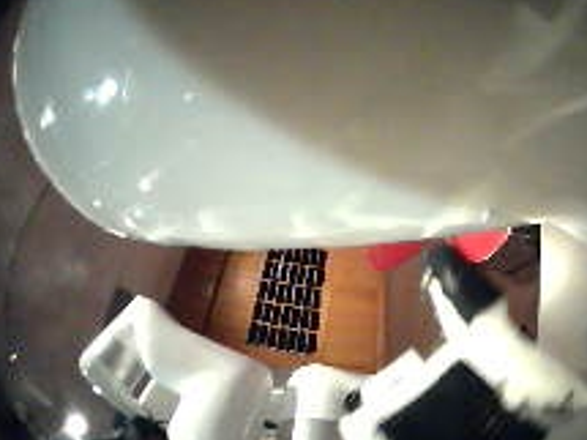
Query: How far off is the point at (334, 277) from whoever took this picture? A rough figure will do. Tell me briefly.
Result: I'd say 2.9 meters.
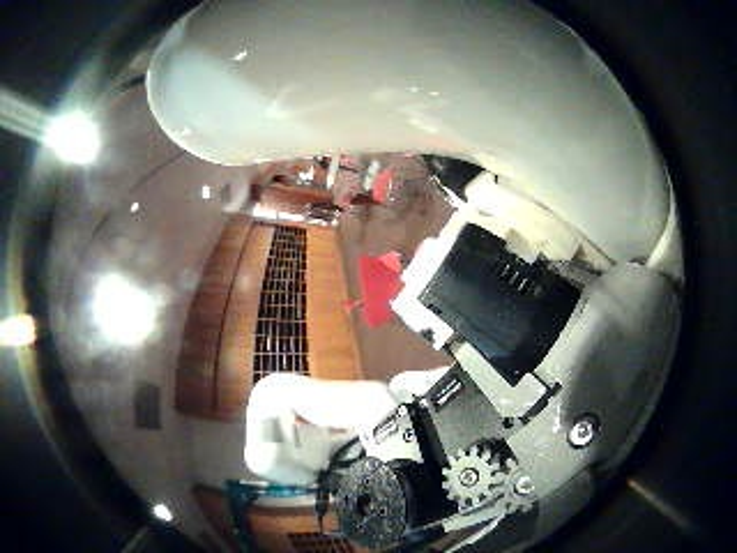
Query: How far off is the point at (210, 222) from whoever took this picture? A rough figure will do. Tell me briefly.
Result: I'd say 2.7 meters.
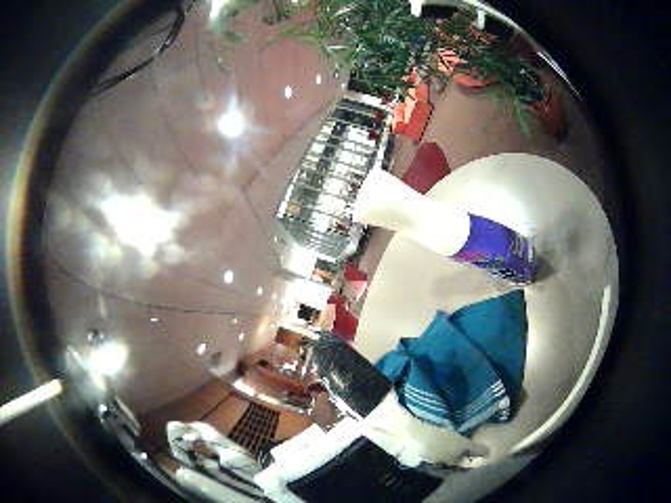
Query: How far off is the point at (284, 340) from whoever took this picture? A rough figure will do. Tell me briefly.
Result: I'd say 5.3 meters.
